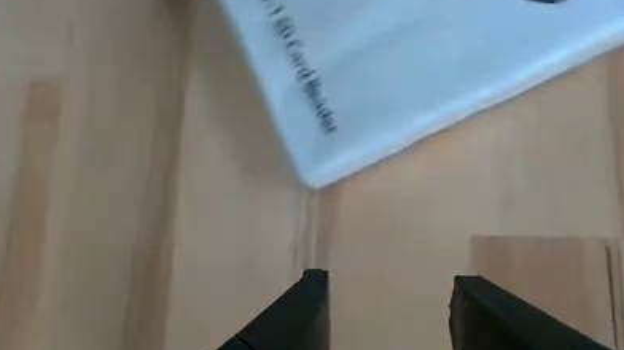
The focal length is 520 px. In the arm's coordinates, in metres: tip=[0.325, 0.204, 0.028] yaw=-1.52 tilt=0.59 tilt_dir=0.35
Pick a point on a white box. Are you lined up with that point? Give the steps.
White box: pixel (449, 24)
Going straight down, the gripper lands at: (411, 293)
Gap right in the image ≈ 0.013 m
Gap up in the image ≈ 0.070 m
Image right, in the arm's axes = (cos(yaw), sin(yaw)) = (cos(-1.52), sin(-1.52)) = (0.051, -0.999)
Image up, in the arm's axes = (-sin(yaw), cos(yaw)) = (0.999, 0.051)
Move = gap right × image right + gap up × image up = 0.013 × (0.051, -0.999) + 0.070 × (0.999, 0.051) = (0.071, -0.009) m
Target = tip + move = (0.325, 0.204) + (0.071, -0.009) = (0.396, 0.195) m
Distance to move = √(0.071² + (-0.009)²) = 0.072 m
Lined up (within 0.02 m)? 0.072 ≥ 0.02, so no
